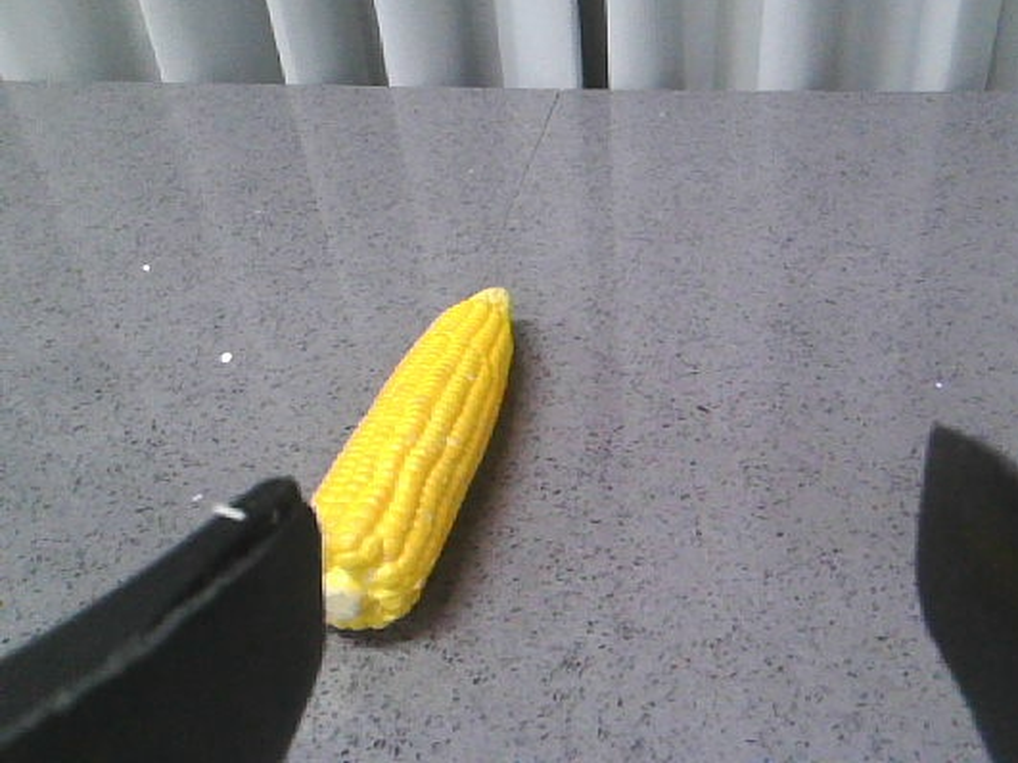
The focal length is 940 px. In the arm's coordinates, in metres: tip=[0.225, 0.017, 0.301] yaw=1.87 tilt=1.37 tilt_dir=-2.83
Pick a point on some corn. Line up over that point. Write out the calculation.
Corn: at (424, 447)
Where the gripper would land: below the image
Error right in the image ≈ -0.080 m
Error up in the image ≈ 0.171 m
Image right, in the arm's axes = (cos(yaw), sin(yaw)) = (cos(1.87), sin(1.87)) = (-0.295, 0.956)
Image up, in the arm's axes = (-sin(yaw), cos(yaw)) = (-0.956, -0.295)
Move = error right * image right + error up * image up = -0.080 * (-0.295, 0.956) + 0.171 * (-0.956, -0.295) = (-0.140, -0.127) m
New position = tip + move = (0.225, 0.017) + (-0.140, -0.127) = (0.085, -0.110) m
Length of the move = sqrt((-0.140)^2 + (-0.127)^2) = 0.189 m
Lined up already (within 0.02 m)? 0.189 >= 0.02, so no
